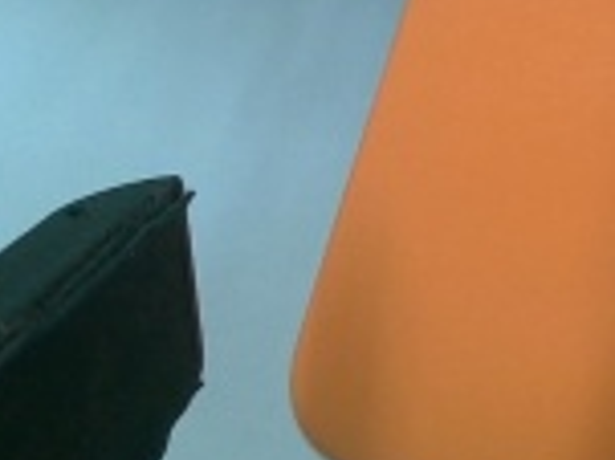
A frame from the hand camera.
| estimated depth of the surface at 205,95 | 283 millimeters. |
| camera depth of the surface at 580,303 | 124 millimeters. |
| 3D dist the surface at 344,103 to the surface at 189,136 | 46 millimeters. |
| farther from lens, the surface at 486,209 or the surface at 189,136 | The surface at 189,136. |
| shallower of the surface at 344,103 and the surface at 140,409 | The surface at 140,409. |
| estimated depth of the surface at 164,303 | 90 millimeters. |
